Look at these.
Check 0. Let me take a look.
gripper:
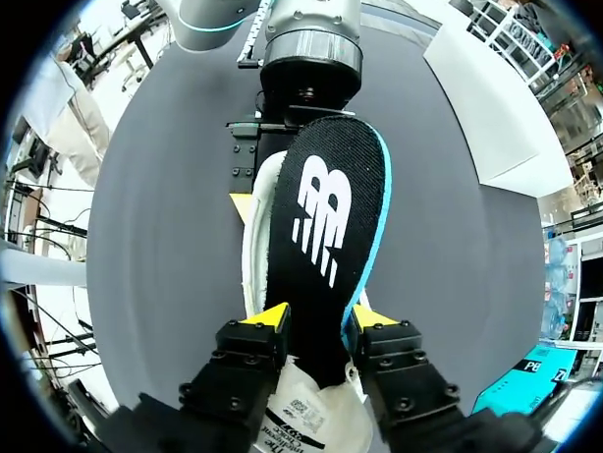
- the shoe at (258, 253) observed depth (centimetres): 14
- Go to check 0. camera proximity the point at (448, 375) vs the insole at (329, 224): insole at (329, 224)
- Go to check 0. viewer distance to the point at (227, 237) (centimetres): 22
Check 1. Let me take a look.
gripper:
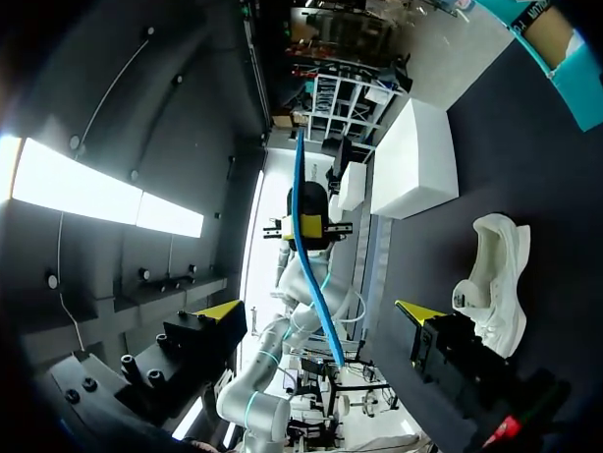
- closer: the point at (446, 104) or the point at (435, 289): point at (435, 289)
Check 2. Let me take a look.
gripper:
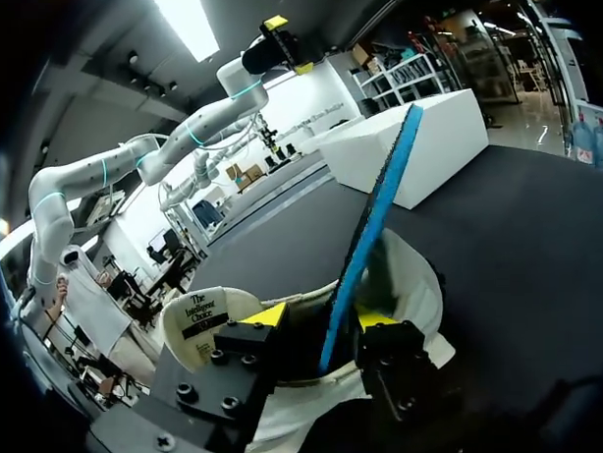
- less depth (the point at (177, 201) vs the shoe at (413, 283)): shoe at (413, 283)
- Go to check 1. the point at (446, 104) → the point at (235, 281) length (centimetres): 525
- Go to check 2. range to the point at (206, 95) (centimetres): 374
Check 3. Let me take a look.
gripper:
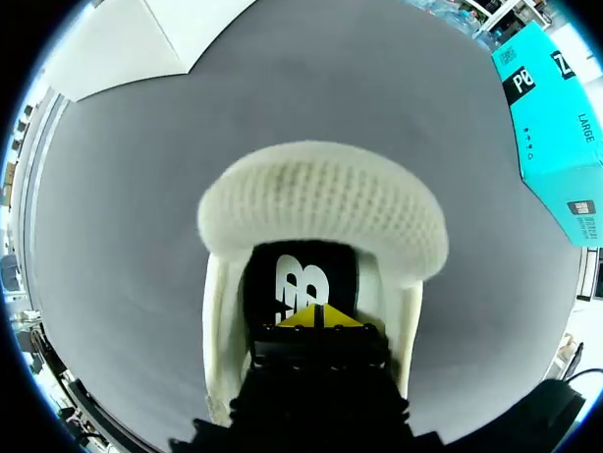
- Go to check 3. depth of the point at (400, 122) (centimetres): 14
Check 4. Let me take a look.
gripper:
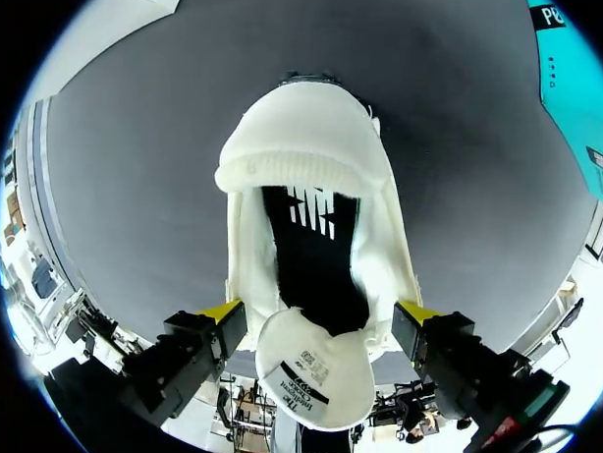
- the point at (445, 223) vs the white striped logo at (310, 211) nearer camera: white striped logo at (310, 211)
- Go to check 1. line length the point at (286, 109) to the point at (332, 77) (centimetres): 193
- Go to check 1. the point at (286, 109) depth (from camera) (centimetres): 429
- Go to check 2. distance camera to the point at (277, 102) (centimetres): 401
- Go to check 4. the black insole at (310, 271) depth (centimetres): 15
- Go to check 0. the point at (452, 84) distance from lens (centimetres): 26
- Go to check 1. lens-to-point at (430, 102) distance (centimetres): 171
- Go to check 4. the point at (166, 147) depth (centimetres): 15
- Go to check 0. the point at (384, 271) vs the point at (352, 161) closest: point at (352, 161)
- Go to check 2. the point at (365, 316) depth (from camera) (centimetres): 9
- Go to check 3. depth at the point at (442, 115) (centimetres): 14
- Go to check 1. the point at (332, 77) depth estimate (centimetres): 260
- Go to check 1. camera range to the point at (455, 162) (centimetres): 44
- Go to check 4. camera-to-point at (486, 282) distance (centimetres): 21
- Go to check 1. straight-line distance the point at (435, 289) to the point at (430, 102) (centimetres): 230
